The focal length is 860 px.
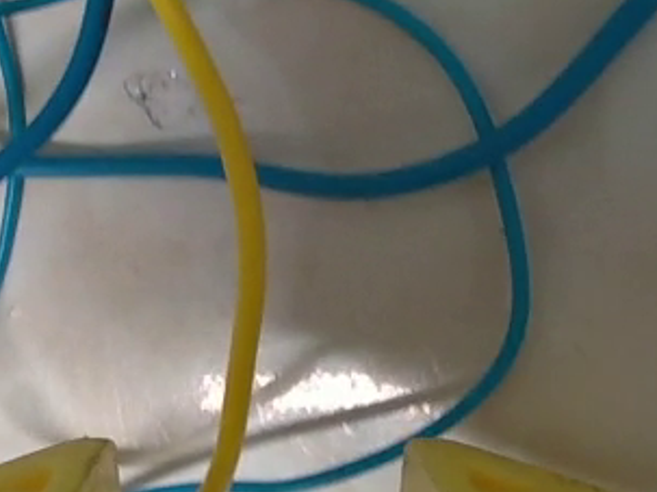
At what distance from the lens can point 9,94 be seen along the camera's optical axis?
0.363ft

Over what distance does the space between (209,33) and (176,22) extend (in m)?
0.01

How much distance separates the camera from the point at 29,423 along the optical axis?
13.0 centimetres

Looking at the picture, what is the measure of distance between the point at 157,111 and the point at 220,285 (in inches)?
0.93

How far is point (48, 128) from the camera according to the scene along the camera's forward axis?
10.4 cm

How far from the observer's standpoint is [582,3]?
8.5 centimetres

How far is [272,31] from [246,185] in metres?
0.02

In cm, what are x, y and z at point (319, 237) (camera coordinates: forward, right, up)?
(10.4, -0.1, 0.1)

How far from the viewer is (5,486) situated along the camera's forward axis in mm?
79

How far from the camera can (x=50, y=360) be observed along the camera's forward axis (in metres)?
0.12

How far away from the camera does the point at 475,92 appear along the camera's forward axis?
0.09 m

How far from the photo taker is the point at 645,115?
87 mm

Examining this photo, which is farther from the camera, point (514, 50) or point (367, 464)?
point (367, 464)

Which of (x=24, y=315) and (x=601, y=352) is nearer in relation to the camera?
(x=601, y=352)

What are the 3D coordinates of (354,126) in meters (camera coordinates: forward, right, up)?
(0.097, 0.003, 0.014)

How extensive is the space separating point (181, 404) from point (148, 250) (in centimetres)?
2.2

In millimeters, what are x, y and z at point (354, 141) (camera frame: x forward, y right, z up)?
(98, 3, 12)

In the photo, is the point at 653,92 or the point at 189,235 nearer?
the point at 653,92

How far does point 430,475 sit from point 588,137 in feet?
0.12

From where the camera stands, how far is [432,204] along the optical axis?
0.10m
